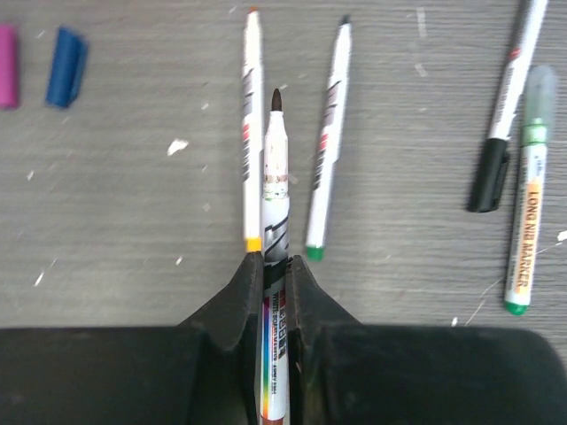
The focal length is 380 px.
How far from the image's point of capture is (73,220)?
210 mm

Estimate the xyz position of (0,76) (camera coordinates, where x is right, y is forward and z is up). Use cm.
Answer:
(-14.9, 20.0, 7.2)

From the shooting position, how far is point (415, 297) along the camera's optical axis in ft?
0.701

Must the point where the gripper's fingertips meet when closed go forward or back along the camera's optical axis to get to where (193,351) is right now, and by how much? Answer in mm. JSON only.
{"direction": "back", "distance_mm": 116}

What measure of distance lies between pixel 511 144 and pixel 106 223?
0.230 m

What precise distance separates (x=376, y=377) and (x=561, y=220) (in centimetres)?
23.7

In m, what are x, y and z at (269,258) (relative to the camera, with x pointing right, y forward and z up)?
(-0.005, 0.133, -0.016)

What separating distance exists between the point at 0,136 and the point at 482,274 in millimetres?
279

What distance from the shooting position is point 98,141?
0.689 feet

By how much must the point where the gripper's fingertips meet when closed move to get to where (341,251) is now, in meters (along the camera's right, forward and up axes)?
(0.036, 0.064, -0.002)

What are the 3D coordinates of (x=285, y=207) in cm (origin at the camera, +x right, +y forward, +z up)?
(0.1, 13.6, 0.2)

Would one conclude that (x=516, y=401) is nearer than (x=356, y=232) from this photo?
Yes

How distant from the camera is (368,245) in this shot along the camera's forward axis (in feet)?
0.699

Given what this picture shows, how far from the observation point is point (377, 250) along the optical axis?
0.213 meters

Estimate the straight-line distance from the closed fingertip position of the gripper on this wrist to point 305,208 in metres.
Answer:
0.069

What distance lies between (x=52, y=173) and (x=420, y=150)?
204mm

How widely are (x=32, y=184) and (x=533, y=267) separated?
0.909 feet

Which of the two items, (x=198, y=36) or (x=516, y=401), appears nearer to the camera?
(x=516, y=401)

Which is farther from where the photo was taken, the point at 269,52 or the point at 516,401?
the point at 269,52

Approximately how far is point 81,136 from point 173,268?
3.49 inches

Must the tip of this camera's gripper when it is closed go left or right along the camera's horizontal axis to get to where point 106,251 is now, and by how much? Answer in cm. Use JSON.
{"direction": "left", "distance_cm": 9.4}

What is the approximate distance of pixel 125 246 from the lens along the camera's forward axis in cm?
21.0

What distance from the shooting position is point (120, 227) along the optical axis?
210 millimetres

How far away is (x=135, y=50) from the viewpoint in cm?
21.0

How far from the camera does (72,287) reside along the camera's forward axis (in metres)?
0.210
